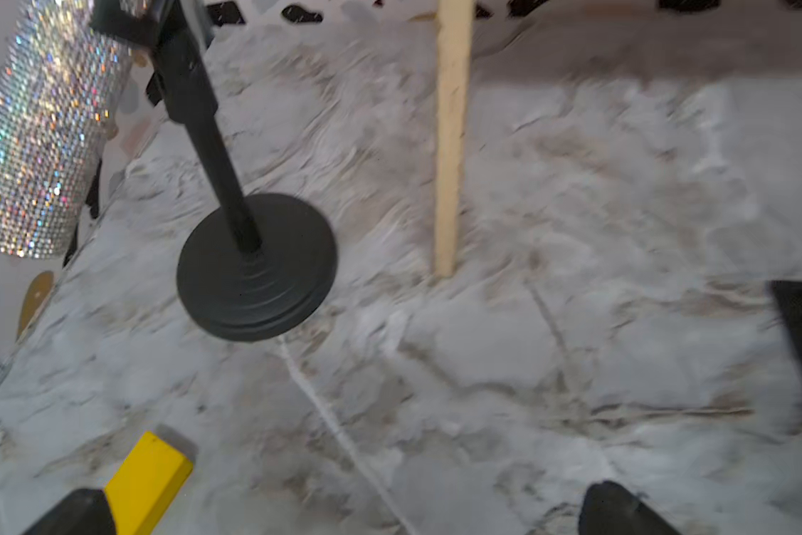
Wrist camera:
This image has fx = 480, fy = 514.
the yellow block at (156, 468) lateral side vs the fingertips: left
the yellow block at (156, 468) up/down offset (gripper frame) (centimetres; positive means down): 13.0
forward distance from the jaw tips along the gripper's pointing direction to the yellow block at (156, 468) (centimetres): 11.5
